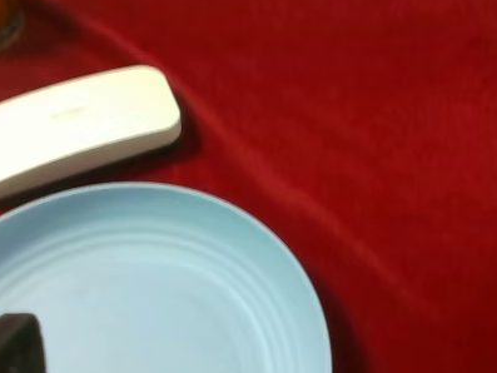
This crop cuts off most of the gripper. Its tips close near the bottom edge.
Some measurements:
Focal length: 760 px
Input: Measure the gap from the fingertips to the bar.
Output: Around 0.364 meters, I'd say.
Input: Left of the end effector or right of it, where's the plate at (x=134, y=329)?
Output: Hmm, left.
